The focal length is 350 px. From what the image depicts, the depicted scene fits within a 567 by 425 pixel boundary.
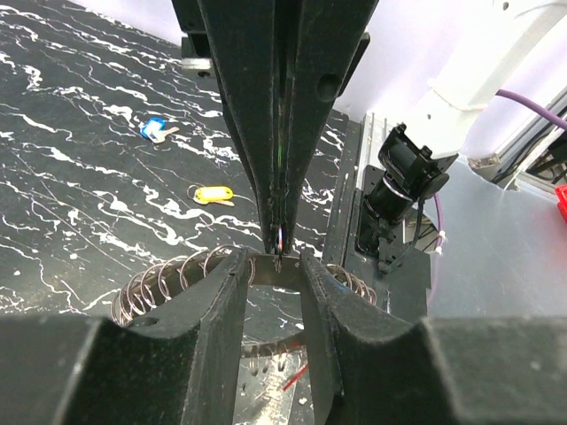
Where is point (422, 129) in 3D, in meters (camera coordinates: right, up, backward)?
(0.173, 0.102, -0.410)

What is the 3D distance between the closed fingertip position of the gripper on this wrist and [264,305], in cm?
24.9

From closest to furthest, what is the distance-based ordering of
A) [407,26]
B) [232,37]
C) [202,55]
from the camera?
[232,37] < [202,55] < [407,26]

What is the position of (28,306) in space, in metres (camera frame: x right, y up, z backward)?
(-0.226, -0.083, -0.312)

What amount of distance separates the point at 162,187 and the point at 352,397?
1.395 ft

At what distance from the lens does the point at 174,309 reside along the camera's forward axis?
3.20 inches

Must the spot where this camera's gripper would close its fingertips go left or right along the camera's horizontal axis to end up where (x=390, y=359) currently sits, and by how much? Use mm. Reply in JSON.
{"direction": "right", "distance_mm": 16}

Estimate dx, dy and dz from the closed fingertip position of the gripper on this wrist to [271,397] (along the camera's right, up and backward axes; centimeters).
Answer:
(-0.3, -15.4, -17.5)

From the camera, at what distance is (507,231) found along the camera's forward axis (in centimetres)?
61.7

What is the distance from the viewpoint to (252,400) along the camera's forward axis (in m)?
0.318

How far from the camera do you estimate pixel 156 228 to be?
0.406 metres

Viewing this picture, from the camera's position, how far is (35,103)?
47.9 centimetres

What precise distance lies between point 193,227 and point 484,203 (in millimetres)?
547

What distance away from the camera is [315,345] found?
0.298ft

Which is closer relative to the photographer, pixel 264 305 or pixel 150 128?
pixel 264 305

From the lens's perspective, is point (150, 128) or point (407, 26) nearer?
point (150, 128)

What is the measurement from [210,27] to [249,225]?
1.186ft

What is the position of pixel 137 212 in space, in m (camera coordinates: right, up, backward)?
(-0.166, 0.004, -0.413)

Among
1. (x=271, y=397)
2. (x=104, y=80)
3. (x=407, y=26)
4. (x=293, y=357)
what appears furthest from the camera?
(x=407, y=26)

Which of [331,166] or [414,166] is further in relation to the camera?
[331,166]

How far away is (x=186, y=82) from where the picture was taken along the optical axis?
0.620 meters

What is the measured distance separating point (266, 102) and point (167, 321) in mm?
75

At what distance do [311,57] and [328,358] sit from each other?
83 mm

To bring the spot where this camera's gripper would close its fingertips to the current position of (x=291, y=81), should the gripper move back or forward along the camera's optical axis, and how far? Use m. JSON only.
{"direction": "back", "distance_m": 0.039}

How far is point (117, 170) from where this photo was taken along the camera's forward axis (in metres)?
0.445

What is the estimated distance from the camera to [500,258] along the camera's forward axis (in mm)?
561

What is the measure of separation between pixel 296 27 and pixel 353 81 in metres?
0.657
